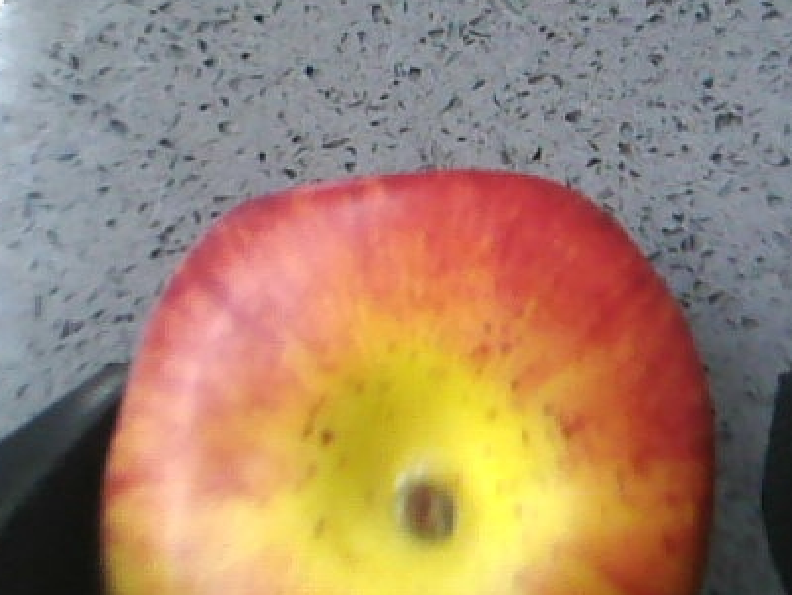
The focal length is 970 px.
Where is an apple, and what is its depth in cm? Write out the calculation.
Position in the image: (410, 463)
Edge pixels: (115, 435), (712, 435)
Size in pixels = 712 − 115 = 597 px
True size ≈ 6.0 cm
Depth = focal length × true size / size in pixels = 970 × 6.0 / 597 = 9.7 cm
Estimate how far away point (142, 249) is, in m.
0.157
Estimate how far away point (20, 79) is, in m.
0.161
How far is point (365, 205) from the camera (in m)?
0.101
